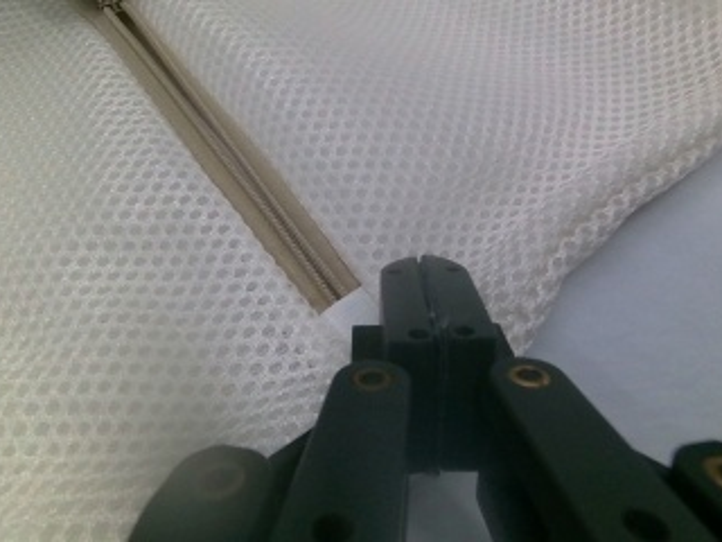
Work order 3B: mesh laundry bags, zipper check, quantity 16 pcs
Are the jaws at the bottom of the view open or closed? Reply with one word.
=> Closed
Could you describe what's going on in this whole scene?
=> A dark robotic gripper with brass-colored rings at its joints reaches in from the bottom of the view. In front of it lies a white mesh fabric item with a beige zipper running diagonally across it. The fabric rests on a plain, pale bluish surface.
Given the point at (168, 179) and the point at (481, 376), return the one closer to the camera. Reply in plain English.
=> The point at (481, 376) is nearer.
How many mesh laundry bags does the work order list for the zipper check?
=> The work order lists 16 pcs.
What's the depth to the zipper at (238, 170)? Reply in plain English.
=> 4.9 in, roughly.
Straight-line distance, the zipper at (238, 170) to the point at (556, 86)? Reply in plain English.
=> ~3.6 in
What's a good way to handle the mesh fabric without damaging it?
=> Grip it gently, avoid snagging.
